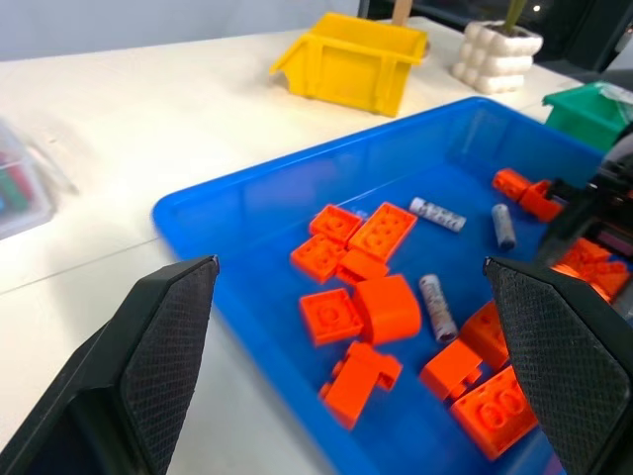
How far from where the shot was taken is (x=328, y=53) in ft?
1.47

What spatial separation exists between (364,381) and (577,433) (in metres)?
0.14

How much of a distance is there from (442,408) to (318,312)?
3.40 inches

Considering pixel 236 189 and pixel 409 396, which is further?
pixel 236 189

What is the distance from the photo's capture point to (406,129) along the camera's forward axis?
0.33m

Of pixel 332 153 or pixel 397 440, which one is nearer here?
pixel 397 440

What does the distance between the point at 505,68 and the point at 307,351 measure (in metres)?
0.54

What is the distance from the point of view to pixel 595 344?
0.06 m

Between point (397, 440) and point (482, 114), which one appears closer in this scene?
point (397, 440)

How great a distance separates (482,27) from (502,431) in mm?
573

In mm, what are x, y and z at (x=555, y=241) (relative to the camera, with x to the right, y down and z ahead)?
(146, 2, 234)

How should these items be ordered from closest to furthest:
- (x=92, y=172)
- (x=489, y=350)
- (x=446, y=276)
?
(x=489, y=350), (x=446, y=276), (x=92, y=172)

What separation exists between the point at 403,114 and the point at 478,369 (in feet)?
1.17

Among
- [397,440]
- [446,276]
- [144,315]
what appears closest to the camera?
[144,315]

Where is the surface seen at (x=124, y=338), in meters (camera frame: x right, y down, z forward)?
(-0.031, 0.016, 0.063)

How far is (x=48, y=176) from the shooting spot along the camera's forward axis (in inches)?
13.02

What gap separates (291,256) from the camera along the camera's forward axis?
0.904 ft

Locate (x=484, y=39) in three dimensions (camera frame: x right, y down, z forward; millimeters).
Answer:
(246, -291, 559)

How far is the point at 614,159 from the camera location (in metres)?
0.21

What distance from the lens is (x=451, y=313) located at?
10.26 inches

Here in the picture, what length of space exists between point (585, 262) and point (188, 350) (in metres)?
0.32

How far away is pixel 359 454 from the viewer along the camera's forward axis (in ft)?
0.46

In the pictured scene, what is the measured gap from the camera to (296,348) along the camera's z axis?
9.01 inches
